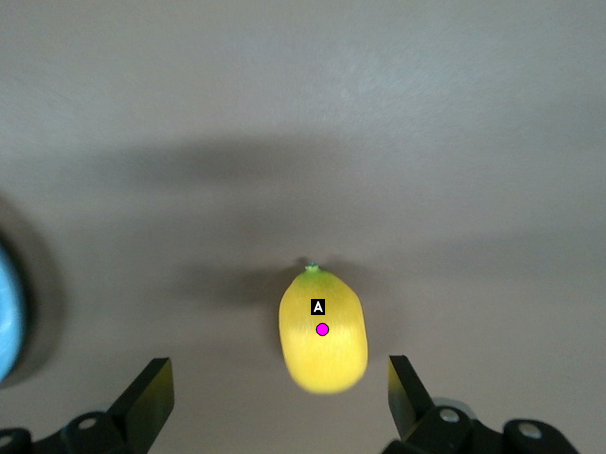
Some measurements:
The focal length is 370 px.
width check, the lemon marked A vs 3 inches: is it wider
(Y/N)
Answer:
N
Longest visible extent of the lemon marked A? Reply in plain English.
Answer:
Physically, the lemon marked A is about 3.6 inches in length.
